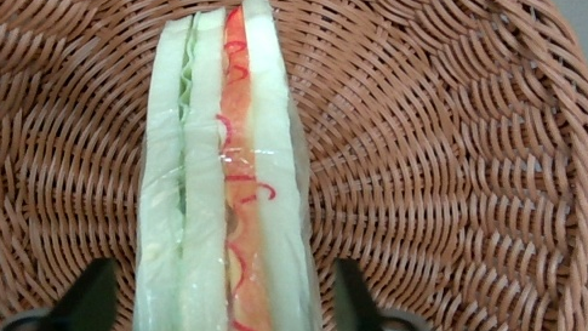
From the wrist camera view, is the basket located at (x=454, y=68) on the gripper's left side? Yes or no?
no
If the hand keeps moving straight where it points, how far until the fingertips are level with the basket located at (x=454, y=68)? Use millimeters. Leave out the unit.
57
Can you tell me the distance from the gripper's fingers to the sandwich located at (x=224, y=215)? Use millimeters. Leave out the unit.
36
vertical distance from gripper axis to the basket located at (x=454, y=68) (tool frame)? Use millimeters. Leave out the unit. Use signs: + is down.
-69
